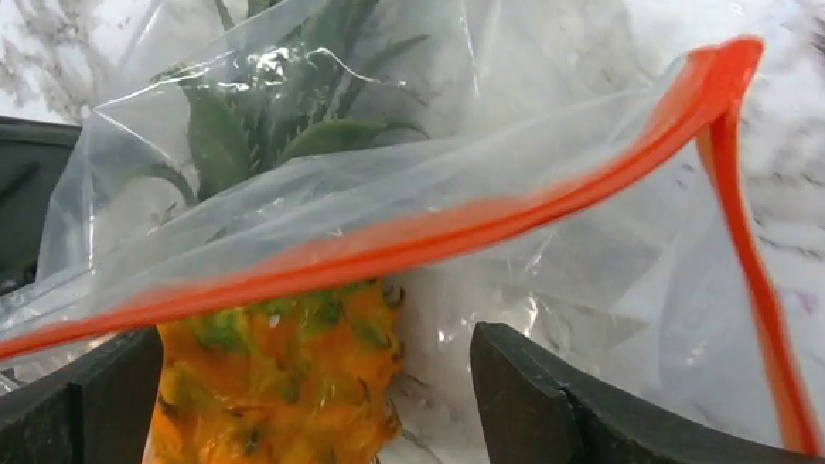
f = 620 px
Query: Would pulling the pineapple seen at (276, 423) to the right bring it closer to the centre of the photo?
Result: yes
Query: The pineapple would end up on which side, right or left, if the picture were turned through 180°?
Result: right
